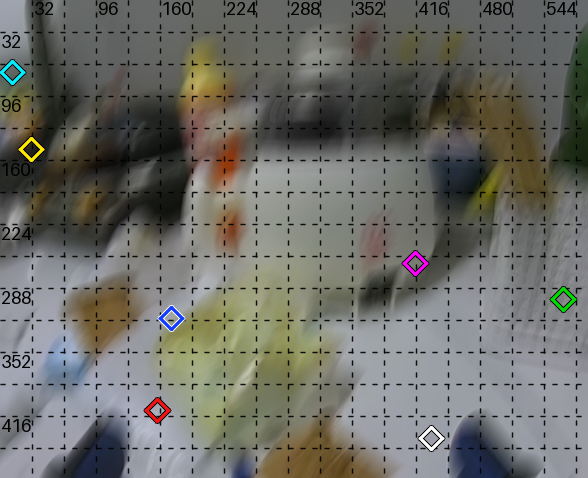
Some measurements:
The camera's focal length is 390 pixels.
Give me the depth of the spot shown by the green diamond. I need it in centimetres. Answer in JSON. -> {"answer_cm": 22.2}
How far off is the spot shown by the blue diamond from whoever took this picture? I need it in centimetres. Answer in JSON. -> {"answer_cm": 28.7}
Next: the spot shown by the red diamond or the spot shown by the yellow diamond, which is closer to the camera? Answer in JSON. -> {"answer": "spot shown by the red diamond"}
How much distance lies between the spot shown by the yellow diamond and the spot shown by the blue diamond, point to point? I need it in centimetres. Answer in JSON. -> {"answer_cm": 107.1}
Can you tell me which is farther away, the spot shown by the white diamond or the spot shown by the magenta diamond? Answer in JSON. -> {"answer": "spot shown by the magenta diamond"}
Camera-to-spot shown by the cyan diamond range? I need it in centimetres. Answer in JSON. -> {"answer_cm": 98.0}
